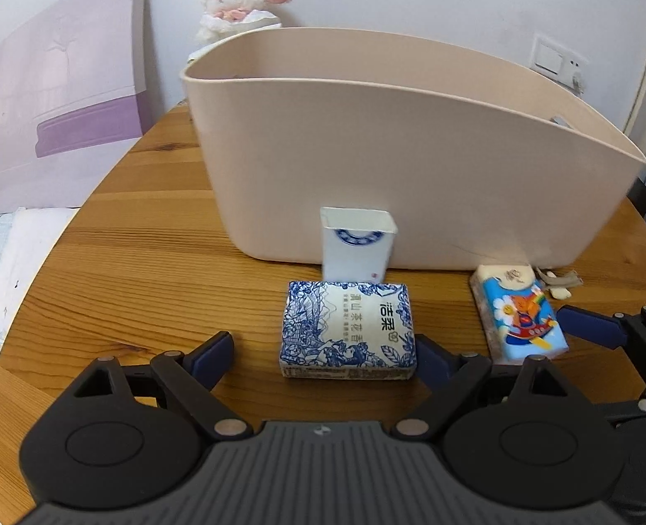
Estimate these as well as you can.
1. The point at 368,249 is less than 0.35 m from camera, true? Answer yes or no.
Yes.
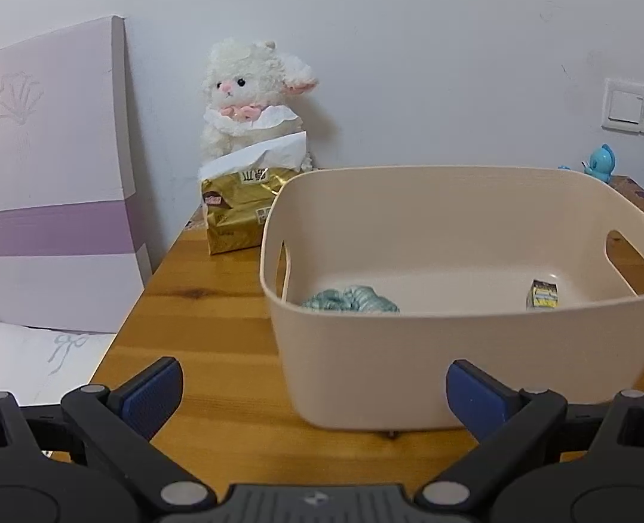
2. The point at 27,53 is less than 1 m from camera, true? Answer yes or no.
Yes.
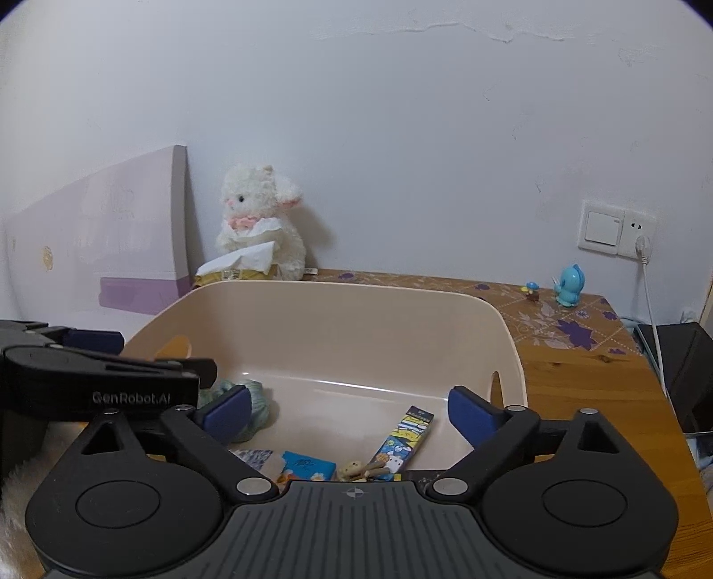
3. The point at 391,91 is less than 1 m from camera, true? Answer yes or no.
Yes.
